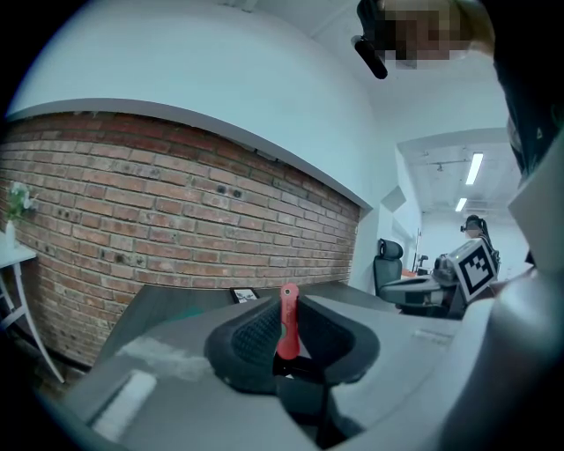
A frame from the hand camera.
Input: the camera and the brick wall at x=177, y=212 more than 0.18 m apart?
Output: Yes.
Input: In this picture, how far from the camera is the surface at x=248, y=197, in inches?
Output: Somewhere near 23.5 in.
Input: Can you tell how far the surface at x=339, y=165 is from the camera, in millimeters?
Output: About 742 mm.
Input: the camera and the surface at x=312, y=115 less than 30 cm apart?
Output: No.
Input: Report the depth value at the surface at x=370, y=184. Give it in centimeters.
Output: It's 99.2 cm away.
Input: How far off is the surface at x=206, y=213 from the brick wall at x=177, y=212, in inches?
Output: ~4.6 in
